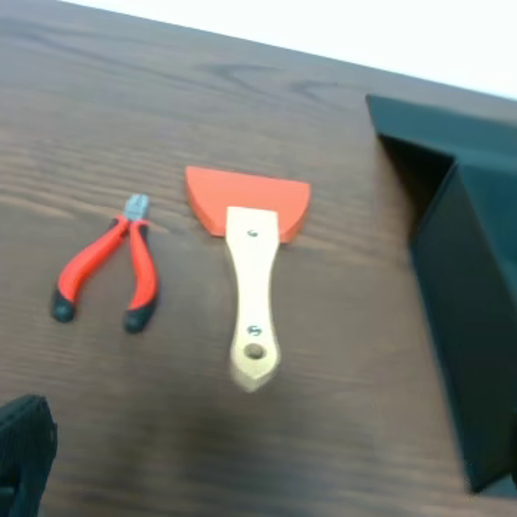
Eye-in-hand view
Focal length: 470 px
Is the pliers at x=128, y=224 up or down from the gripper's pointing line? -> down
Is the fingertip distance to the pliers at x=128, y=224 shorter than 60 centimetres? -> yes
